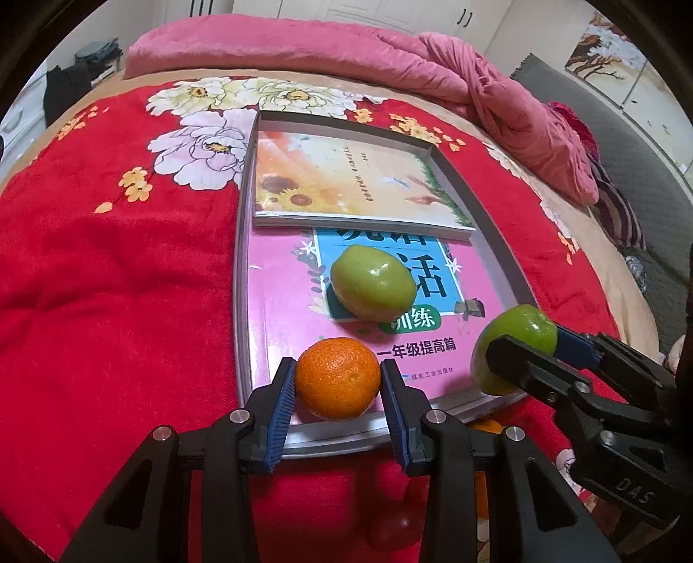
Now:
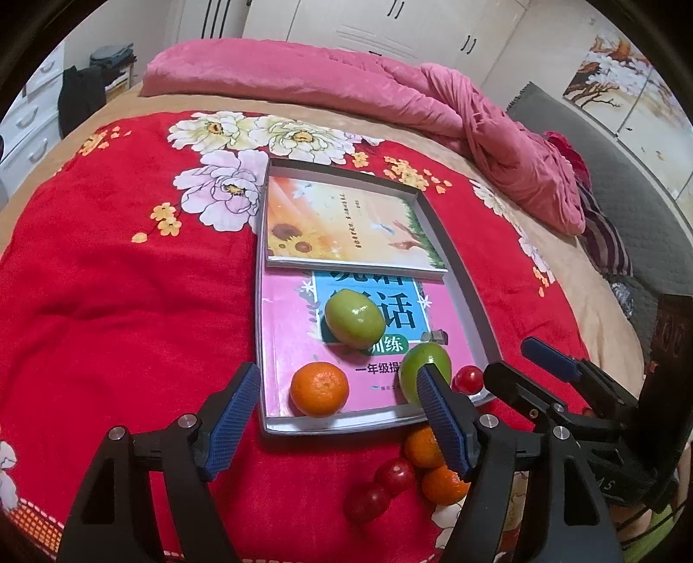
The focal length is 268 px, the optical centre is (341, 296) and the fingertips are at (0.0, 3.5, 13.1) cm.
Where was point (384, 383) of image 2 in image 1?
[416, 370]
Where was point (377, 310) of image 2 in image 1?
[403, 270]
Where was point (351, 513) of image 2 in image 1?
[376, 542]
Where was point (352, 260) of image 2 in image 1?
[363, 214]
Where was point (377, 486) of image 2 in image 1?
[409, 506]
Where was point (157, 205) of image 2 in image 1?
[127, 170]
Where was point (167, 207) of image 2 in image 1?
[138, 171]
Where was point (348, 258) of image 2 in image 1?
[357, 212]
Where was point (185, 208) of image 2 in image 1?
[158, 170]
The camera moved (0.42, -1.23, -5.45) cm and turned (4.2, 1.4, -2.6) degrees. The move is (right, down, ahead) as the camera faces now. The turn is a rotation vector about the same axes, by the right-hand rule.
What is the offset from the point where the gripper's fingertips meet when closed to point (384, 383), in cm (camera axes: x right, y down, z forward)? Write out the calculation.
Same point in image 1: (416, 370)
Lens distortion: small
Corrected for the turn = (416, 370) rotated by (-4.2, -1.4, 2.6) degrees = (407, 394)
Disparity in x = 407 - 384 = 23 px
Pixels from centre = 407 - 341 = 66 px
Depth = (focal length × move right - pixels from centre × move ahead) / disparity = (268 × 0.42 - 66 × (-5.45)) / 23 = (112.56 - (-359.7)) / 23 = 472.26 / 23 = 20.5 cm
Right of the camera ≈ 3.5 cm
Down from the camera ≈ 7.1 cm
From the fingertips = (right, down, depth) - fingertips = (3.5, 7.1, 20.5) - (0.0, 3.5, 13.1) = (3.5, 3.6, 7.4) cm
If I closed now, would that point be between the fingertips? no
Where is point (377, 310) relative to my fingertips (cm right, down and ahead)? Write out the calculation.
Same point in image 1: (403, 270)
Lens distortion: small
Corrected for the turn = (403, 270) rotated by (-4.2, -1.4, 2.6) degrees = (397, 292)
Disparity in x = 397 - 377 = 20 px
Pixels from centre = 397 - 341 = 56 px
Depth = (focal length × move right - pixels from centre × move ahead) / disparity = (268 × 0.42 - 56 × (-5.45)) / 20 = (112.56 - (-305.2)) / 20 = 417.76 / 20 = 20.9 cm
Right of the camera = (x - centre x) × depth / focal length = (377 - 341) × 20.9 / 268 = 2.8 cm
Down from the camera = (y - centre y) × depth / focal length = (310 - 296) × 20.9 / 268 = 1.1 cm
From the fingertips = (right, down, depth) - fingertips = (2.8, 1.1, 20.9) - (0.0, 3.5, 13.1) = (2.8, -2.4, 7.8) cm
If I closed now, would that point be between the fingertips? no
